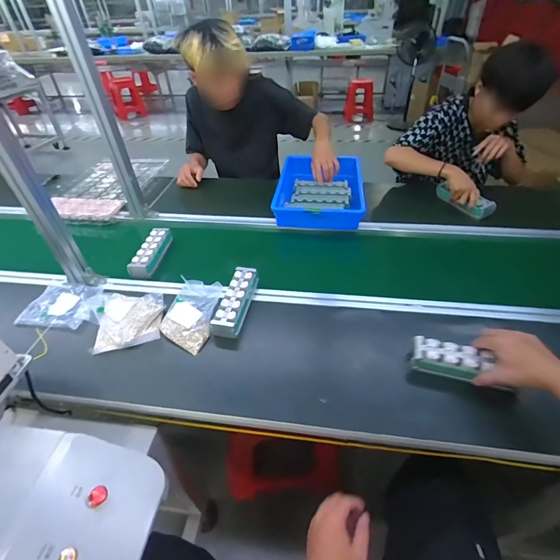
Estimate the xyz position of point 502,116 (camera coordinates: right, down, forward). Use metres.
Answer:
(0.948, -0.696, 1.375)

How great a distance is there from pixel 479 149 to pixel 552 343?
973 mm

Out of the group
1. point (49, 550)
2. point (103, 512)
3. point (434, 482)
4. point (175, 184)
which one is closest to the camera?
point (49, 550)

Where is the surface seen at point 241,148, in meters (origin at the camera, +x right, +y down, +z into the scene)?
(-0.191, -0.647, 1.591)

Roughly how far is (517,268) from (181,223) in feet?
4.157

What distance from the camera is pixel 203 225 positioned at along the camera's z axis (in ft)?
3.978

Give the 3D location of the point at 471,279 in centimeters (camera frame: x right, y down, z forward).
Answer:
(81.6, -0.1, 137.5)

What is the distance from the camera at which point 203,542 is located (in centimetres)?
109.3

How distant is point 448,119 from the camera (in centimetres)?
132.1

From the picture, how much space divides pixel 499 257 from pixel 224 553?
142.6cm

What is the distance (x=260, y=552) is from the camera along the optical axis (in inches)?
44.85

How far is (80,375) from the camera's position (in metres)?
0.766

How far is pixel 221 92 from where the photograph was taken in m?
1.282

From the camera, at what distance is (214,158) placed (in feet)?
5.347

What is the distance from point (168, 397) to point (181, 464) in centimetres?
48.4

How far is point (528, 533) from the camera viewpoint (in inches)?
32.42

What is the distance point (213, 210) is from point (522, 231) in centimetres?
115.7

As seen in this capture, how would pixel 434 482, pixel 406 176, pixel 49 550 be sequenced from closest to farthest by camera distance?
pixel 49 550 → pixel 434 482 → pixel 406 176

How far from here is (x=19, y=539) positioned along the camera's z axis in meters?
0.432

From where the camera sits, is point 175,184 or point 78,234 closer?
point 78,234

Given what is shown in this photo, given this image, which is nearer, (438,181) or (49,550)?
(49,550)

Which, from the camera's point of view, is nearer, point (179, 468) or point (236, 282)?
point (236, 282)

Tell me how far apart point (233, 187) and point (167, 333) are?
843 mm
